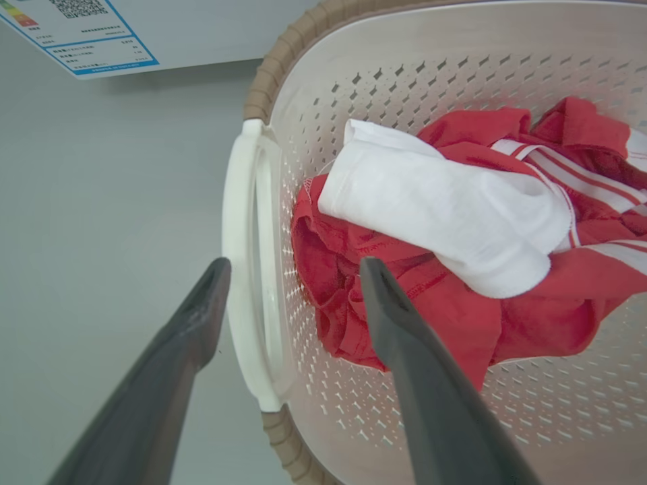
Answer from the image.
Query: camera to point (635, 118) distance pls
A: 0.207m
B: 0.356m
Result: A: 0.207m
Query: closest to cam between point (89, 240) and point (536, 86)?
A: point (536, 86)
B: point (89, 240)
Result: A: point (536, 86)
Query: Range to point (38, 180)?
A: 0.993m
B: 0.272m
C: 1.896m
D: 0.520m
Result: B: 0.272m
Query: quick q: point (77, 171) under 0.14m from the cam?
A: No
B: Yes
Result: A: No
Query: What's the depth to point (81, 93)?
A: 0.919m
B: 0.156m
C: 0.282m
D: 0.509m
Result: C: 0.282m
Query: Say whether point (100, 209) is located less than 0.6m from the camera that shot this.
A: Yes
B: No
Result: A: Yes
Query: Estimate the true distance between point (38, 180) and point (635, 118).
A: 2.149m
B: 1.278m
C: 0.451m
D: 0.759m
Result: C: 0.451m
